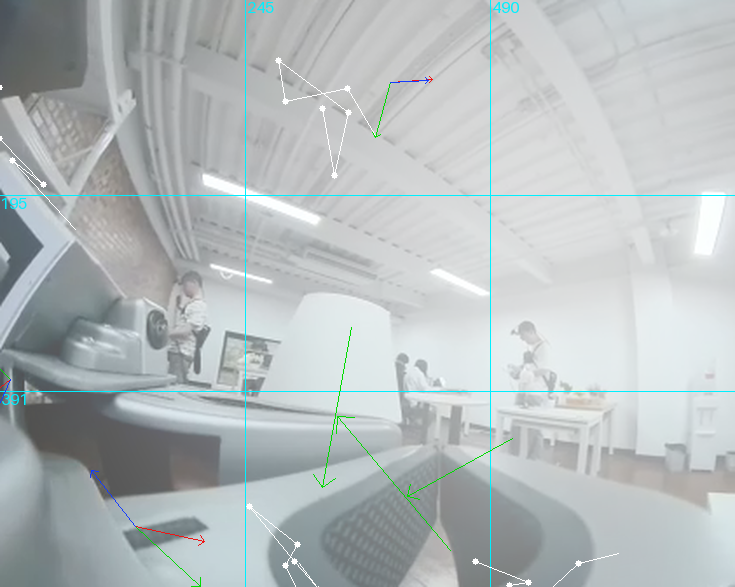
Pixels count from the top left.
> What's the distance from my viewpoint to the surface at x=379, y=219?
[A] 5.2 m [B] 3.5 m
[B] 3.5 m
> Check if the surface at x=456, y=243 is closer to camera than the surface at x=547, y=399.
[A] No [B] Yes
[A] No
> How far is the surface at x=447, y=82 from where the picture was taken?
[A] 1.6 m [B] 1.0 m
[A] 1.6 m
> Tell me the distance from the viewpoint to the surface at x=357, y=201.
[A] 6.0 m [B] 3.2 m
[B] 3.2 m
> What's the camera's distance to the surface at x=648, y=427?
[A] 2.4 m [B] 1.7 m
[B] 1.7 m
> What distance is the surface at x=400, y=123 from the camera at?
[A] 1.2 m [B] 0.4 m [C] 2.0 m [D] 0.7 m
[C] 2.0 m
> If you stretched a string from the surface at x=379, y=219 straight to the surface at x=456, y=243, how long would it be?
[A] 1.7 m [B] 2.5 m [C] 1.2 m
[C] 1.2 m
